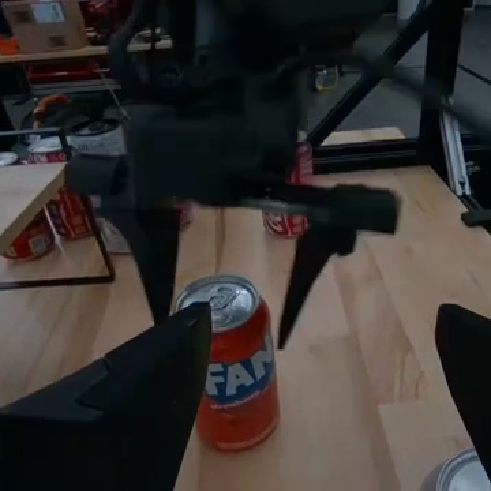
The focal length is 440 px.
What is the depth gap between the gripper fingertips and the silver can at x=458, y=471, along the approach direction only?
(A) 4.3 centimetres
(B) 2.4 centimetres
(A)
Based on the hand-eye camera, up or down to aim at the silver can at x=458, y=471?
(A) down
(B) up
(A)
I'm aiming for the silver can at x=458, y=471: left or right from here?
(A) right
(B) left
(A)
